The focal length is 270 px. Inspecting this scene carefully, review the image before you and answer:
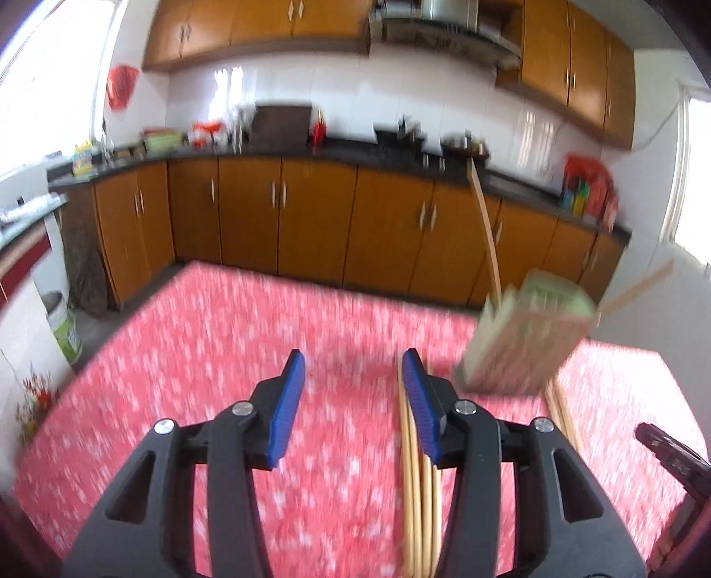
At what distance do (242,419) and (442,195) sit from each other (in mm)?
1379

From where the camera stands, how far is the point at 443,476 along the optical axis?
205 millimetres

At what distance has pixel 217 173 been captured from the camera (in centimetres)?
126.8

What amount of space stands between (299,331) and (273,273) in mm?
1298

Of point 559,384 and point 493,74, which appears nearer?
point 559,384

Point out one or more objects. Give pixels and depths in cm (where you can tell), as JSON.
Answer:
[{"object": "dark countertop", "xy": [355, 148]}, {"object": "tan slotted utensil holder", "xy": [528, 337], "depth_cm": 23.8}, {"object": "red patterned tablecloth", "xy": [221, 355], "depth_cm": 29.3}]

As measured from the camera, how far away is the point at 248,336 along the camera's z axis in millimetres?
328

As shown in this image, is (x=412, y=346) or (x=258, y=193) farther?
(x=258, y=193)

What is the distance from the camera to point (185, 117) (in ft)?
5.144

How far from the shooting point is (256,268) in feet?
5.144

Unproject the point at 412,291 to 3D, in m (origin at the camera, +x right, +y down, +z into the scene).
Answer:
(0.336, 0.002, 1.567)

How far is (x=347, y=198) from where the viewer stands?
1.311m

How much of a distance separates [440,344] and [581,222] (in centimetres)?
162.1

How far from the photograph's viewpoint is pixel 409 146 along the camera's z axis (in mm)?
1327

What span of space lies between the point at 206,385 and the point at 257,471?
114 mm

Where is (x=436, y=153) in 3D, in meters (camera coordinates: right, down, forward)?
(0.559, -0.937, 1.641)

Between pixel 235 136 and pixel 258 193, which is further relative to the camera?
pixel 235 136

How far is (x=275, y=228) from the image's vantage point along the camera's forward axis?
142.0cm
